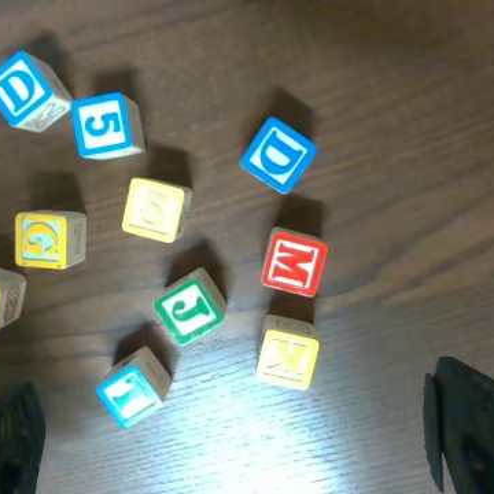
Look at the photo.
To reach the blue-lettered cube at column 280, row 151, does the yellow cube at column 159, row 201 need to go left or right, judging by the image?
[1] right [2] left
1
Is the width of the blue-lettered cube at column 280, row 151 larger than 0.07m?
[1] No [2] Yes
1
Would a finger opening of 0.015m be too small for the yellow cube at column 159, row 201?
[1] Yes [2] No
1
